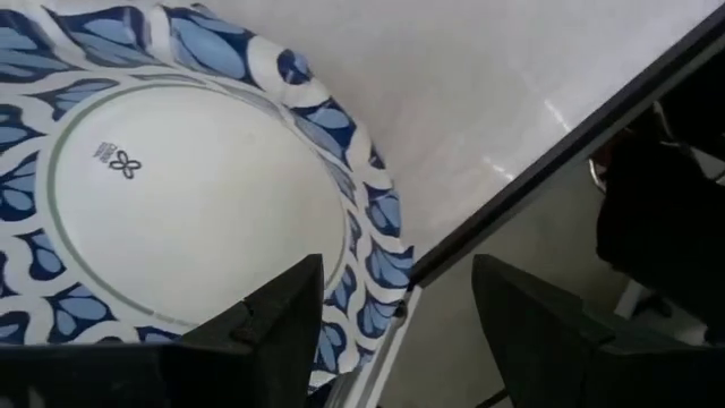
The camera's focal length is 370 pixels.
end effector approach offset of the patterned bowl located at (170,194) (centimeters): 5.0
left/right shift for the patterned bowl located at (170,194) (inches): left: 3.7
